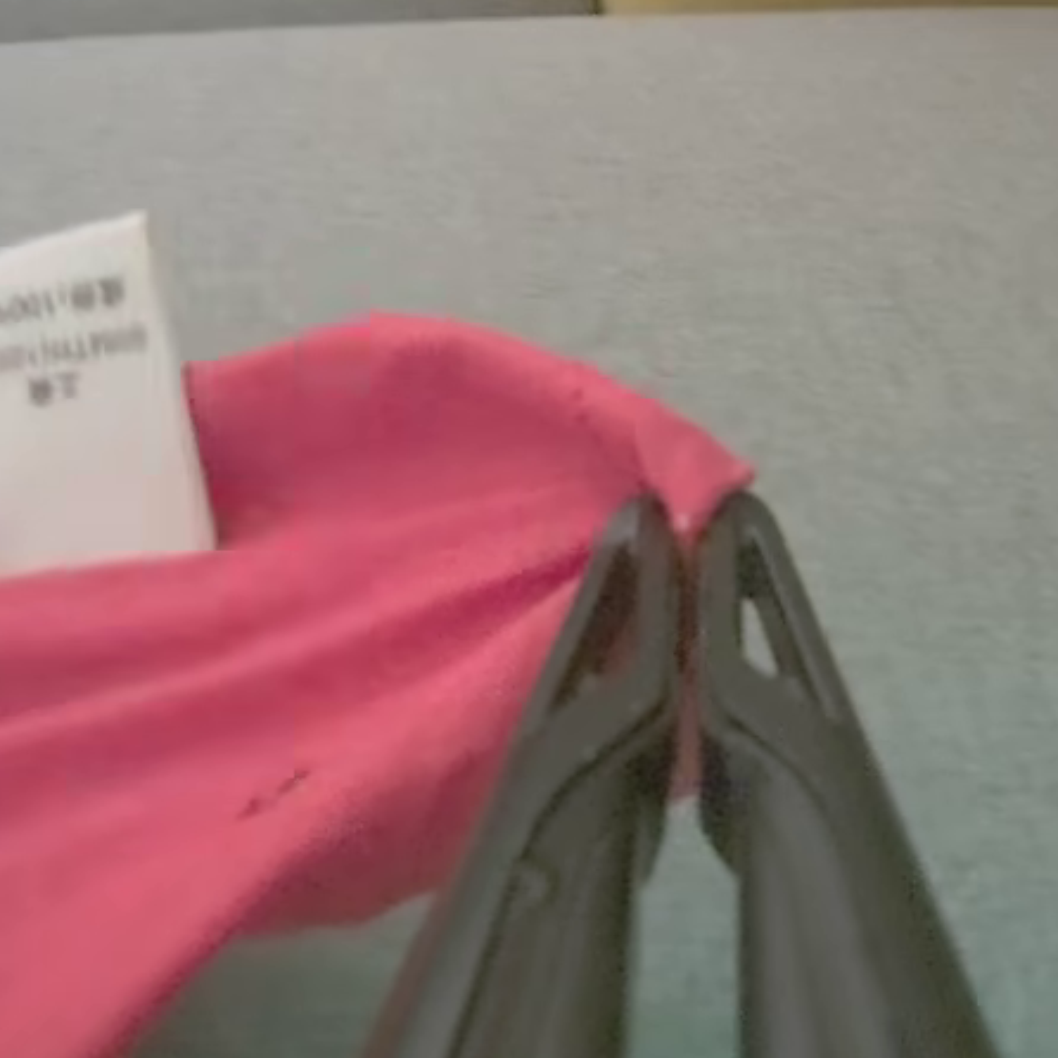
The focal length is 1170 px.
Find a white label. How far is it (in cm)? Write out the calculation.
Pixel: (55, 404)
Opposite edges: (12, 248), (78, 566)
Apparent span = sqrt((78 - 12)^2 + (566 - 248)^2) = 325 px
Real span ≈ 3.1 cm
Distance = focal length * real span / apparent span = 1170 * 3.1 / 325 = 11.2 cm
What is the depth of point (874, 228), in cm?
28.7
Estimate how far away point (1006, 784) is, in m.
0.19
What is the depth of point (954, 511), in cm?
22.8
